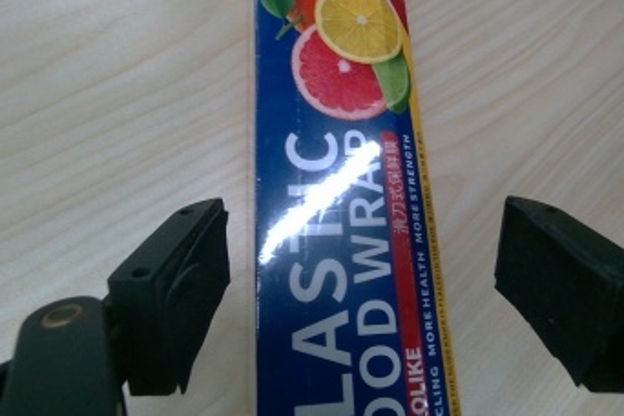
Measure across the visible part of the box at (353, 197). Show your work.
Real span: about 4.5 cm
Opposite edges: (256, 197), (429, 197)
Apparent span = 429 - 256 = 173 px
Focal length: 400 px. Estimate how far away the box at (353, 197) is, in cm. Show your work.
Distance = focal length * real span / apparent span = 400 * 4.5 / 173 = 10.4 cm
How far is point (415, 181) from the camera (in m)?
0.105
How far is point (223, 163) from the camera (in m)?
0.153
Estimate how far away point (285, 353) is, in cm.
8.8
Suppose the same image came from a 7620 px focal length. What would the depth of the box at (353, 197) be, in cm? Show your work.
Distance = focal length * real span / apparent span = 7620 * 4.5 / 173 = 198.2 cm
